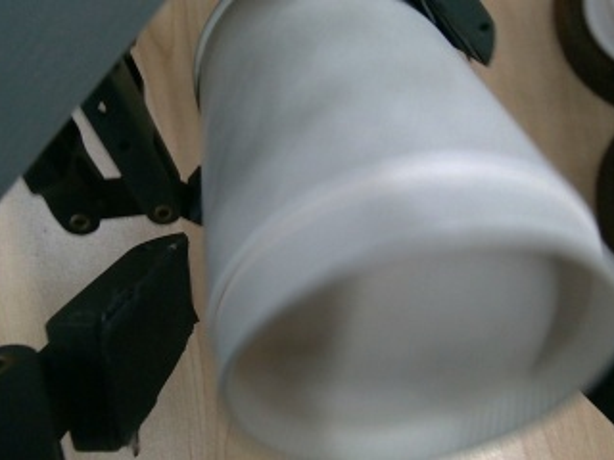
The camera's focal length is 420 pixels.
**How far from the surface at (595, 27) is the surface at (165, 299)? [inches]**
9

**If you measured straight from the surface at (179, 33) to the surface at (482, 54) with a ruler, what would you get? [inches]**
6

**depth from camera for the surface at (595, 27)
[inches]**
8

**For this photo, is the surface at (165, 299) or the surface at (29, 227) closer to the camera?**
surface at (165, 299)

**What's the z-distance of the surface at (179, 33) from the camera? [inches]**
8

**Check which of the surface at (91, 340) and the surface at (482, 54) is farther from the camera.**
surface at (482, 54)

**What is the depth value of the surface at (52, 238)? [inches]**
8

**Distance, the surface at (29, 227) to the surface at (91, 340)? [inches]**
7

